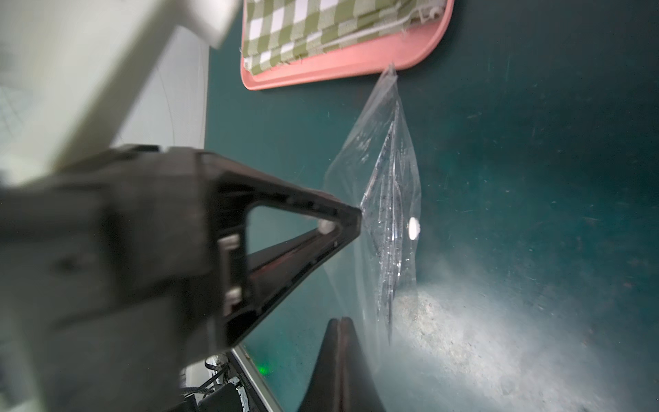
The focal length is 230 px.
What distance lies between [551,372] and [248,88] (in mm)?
418

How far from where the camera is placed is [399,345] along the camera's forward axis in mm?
211

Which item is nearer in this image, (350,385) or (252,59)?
(350,385)

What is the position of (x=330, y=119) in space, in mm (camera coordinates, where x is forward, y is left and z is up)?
(259, 4, 86)

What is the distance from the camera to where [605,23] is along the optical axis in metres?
0.124

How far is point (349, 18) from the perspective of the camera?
0.737 ft

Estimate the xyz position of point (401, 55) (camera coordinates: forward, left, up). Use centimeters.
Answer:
(19.5, -5.6, 11.5)

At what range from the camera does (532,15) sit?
0.143 meters

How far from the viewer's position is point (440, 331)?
0.186m

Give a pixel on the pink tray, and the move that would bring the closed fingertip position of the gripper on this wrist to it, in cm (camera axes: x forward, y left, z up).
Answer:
(342, 64), offset (14.4, -0.7, 18.4)

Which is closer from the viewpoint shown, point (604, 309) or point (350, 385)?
point (350, 385)

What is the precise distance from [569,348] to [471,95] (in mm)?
161

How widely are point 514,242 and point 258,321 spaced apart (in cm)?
16.2

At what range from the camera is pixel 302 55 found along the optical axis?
0.274 meters

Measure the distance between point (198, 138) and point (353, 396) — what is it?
56.6 centimetres

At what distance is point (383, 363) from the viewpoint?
0.730 feet

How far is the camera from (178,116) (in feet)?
1.549

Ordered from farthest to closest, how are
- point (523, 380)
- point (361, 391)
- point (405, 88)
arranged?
point (405, 88)
point (523, 380)
point (361, 391)
